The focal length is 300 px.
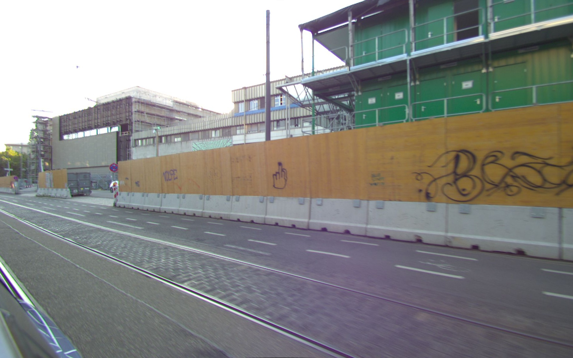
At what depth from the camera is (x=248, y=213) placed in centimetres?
1159

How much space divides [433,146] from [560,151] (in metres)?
2.28

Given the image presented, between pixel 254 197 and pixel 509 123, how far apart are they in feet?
26.3

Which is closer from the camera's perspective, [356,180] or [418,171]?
[418,171]

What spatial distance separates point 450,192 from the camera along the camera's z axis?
7077 mm

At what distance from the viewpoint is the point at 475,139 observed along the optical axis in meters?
6.72

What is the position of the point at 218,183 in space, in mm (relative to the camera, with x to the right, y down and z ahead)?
(-2771, 225, 12936)

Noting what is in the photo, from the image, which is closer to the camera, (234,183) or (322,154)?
(322,154)

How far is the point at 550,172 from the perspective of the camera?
5.95m

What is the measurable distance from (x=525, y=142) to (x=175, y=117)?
7494 cm

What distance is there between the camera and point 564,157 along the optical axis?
5801 millimetres

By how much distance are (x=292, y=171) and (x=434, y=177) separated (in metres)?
4.45

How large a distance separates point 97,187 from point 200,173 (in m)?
50.6

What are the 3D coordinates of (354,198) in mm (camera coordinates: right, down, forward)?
(2127, 584, 8677)

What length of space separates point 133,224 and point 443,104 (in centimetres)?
1286

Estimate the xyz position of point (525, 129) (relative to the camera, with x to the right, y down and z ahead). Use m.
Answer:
(5.03, -0.98, 6.14)

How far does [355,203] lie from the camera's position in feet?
28.5

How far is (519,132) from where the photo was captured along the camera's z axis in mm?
6228

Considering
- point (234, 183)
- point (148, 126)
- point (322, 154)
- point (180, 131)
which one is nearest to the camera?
point (322, 154)

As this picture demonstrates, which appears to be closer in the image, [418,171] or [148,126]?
[418,171]

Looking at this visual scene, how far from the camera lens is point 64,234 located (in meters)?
9.27

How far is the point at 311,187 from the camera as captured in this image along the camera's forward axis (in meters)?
9.69

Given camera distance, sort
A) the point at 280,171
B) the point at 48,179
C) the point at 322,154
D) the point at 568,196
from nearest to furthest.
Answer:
the point at 568,196
the point at 322,154
the point at 280,171
the point at 48,179
